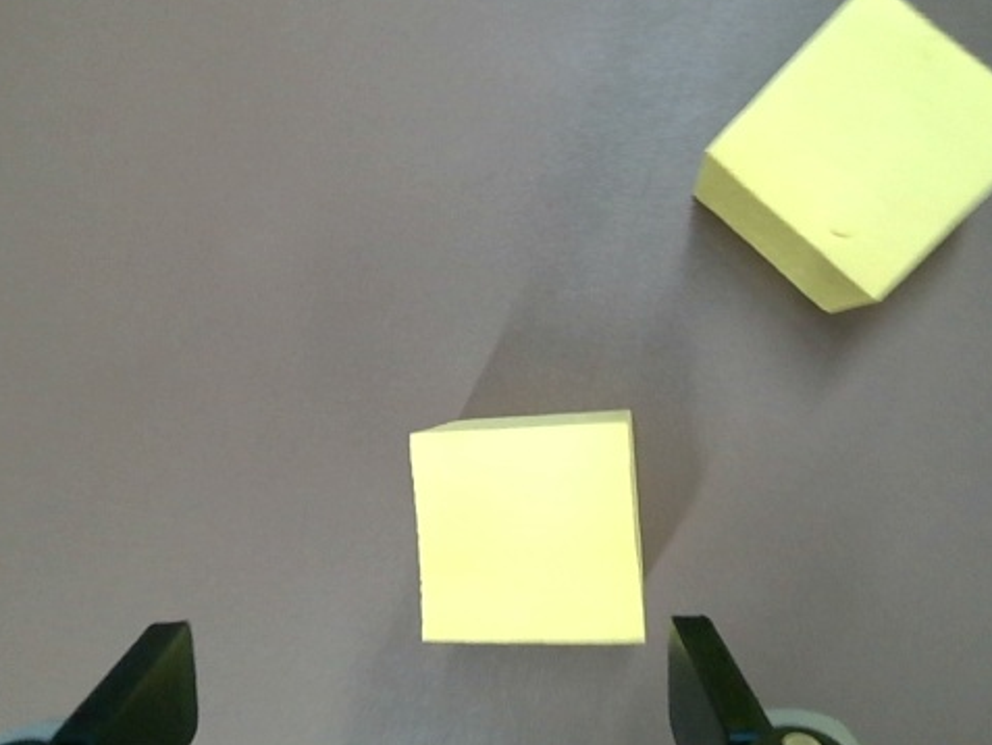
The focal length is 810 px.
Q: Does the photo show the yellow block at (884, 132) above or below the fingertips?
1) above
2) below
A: 1)
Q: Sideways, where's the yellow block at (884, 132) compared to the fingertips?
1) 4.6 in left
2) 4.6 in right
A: 2)
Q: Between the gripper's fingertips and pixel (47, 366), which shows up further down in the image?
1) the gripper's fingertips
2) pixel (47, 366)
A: 1)
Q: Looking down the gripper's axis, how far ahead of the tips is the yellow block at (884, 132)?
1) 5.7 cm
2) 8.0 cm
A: 1)
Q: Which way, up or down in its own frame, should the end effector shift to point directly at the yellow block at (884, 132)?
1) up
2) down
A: 1)
